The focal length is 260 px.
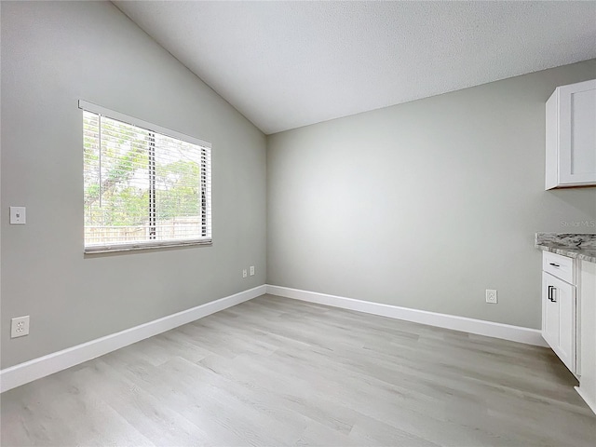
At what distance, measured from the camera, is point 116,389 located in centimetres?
172

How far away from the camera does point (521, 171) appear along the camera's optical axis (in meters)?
2.38

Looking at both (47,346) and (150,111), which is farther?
(150,111)

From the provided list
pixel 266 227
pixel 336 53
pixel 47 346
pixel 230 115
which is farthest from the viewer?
pixel 266 227

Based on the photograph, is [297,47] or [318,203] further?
[318,203]

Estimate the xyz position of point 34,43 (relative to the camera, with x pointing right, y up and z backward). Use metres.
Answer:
(-1.86, 1.28, -1.86)

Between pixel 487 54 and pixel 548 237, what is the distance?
1.65 meters

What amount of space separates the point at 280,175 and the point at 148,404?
9.98 ft

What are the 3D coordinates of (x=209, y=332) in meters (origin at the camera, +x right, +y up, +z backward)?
(-0.89, -1.09, -2.62)

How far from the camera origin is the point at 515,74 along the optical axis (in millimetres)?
2369

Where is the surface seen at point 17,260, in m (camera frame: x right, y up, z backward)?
(-1.90, -0.25, -1.77)

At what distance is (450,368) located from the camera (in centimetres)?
198

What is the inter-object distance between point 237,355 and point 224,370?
0.23 metres

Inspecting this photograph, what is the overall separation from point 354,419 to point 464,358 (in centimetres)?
122

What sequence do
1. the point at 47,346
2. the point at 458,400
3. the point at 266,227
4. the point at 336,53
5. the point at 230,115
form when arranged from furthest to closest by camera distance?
the point at 266,227, the point at 230,115, the point at 336,53, the point at 47,346, the point at 458,400

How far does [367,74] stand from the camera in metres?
2.62

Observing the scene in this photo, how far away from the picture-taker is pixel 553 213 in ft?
7.44

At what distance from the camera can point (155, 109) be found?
2590 mm

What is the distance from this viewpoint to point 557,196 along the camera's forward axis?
2256 mm

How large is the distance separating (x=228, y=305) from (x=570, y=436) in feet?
10.1

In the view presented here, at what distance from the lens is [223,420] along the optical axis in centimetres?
146

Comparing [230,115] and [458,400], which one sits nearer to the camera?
[458,400]

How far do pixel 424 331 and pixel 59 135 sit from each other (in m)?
3.59
